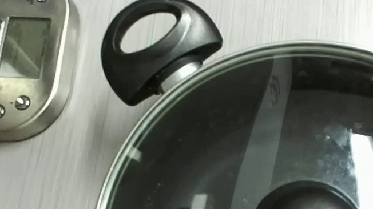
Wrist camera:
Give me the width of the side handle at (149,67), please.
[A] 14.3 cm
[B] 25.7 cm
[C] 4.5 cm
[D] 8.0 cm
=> [D]
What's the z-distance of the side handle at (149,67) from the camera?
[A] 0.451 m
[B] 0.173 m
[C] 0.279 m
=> [C]
